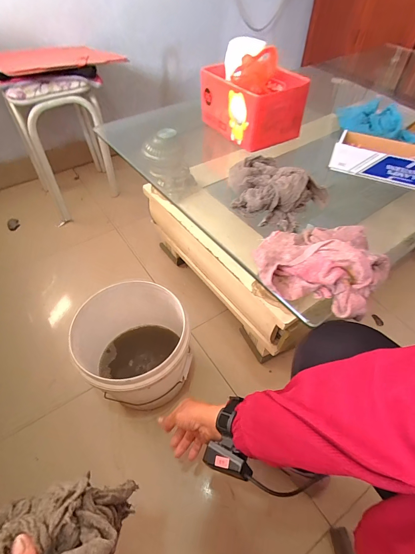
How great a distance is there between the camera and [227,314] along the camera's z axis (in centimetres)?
90.2

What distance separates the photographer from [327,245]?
442mm

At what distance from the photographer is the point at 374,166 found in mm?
544

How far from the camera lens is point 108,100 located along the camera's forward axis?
52.88 inches

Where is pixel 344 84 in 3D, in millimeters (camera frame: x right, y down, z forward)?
(824, -1142, 1790)

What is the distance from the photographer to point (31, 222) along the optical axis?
1.239 metres

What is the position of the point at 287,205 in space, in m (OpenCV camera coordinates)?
(0.153, -0.133, 0.557)

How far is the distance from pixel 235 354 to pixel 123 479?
0.423m

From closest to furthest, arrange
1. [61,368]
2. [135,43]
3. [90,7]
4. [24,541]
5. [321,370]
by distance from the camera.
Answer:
[24,541], [321,370], [61,368], [90,7], [135,43]

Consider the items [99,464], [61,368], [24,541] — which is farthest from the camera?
[61,368]

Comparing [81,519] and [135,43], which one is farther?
[135,43]

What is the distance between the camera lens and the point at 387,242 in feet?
3.300

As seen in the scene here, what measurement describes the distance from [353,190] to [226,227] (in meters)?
0.424

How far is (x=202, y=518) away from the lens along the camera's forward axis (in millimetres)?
615

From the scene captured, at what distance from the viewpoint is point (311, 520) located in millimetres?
602

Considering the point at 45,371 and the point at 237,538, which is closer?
the point at 237,538

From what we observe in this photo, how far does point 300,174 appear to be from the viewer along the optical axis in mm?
552

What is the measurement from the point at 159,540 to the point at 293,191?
2.499 feet

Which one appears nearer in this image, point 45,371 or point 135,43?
point 45,371

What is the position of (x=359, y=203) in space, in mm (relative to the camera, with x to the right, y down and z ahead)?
(508, -242, 970)

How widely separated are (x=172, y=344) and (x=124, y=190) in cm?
84.4

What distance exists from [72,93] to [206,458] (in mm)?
1119

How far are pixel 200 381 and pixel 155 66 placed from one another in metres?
1.404
